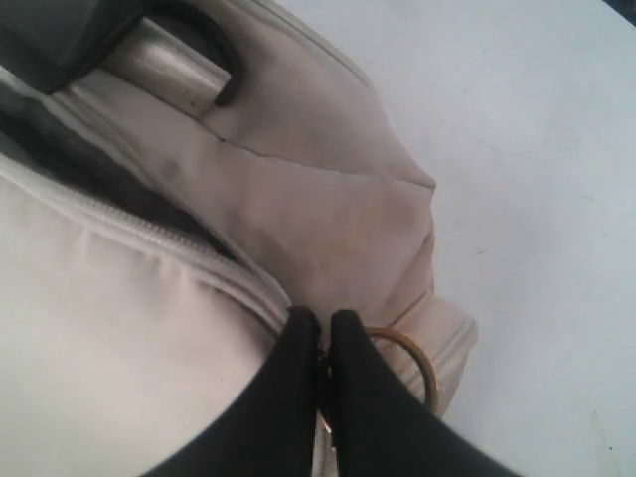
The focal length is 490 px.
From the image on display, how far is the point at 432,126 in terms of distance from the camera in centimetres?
35.2

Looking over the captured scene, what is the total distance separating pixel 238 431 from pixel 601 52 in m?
0.447

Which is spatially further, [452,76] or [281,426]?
[452,76]

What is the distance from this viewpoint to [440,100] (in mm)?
361

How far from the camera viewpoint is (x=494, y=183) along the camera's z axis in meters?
0.343

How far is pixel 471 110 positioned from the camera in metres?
0.363

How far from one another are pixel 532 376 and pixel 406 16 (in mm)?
275

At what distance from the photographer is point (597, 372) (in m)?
0.309

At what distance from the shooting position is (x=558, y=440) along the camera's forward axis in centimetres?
28.9

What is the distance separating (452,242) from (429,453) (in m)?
0.268

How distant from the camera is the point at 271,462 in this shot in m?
0.061

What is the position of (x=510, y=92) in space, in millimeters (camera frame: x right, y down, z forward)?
(147, -94, 374)

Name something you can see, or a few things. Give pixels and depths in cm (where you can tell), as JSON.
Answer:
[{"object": "thin brass-coloured ring", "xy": [412, 350]}, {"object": "white bench", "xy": [536, 150], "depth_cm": 35.9}, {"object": "zip track", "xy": [168, 238]}]

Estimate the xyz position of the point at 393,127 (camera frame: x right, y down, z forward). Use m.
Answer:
(0.054, -0.063, 0.346)

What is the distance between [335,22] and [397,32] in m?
0.048

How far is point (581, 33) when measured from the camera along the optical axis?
40.8 centimetres
